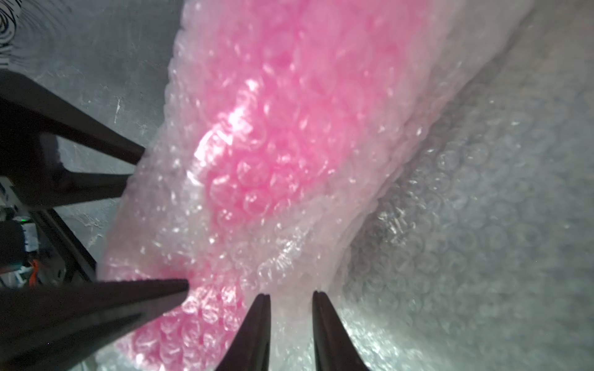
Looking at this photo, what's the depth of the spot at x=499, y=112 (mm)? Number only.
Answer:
102
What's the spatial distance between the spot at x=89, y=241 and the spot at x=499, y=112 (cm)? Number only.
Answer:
38.3
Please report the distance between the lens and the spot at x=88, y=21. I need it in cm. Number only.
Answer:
25.7
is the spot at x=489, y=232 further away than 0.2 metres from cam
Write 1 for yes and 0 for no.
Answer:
0
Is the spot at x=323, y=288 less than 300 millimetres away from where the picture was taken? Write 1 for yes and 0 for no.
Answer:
1
